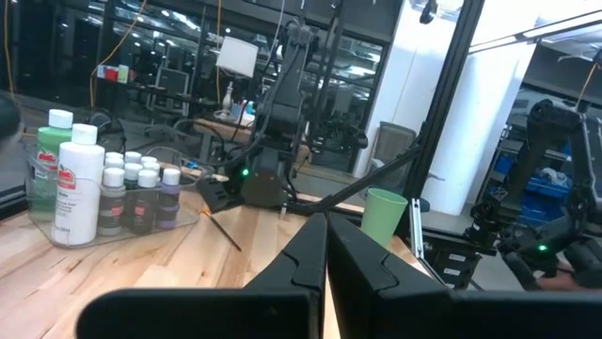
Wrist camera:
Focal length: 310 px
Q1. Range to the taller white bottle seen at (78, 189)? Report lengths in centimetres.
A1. The taller white bottle seen at (78, 189) sits about 39.7 centimetres away.

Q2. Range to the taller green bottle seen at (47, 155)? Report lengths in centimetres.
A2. The taller green bottle seen at (47, 155) sits about 42.6 centimetres away.

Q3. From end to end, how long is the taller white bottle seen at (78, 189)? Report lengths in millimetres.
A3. That's around 165 millimetres.

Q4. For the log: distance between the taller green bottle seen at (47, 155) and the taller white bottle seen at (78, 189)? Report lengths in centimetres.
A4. 8.6 centimetres or so.

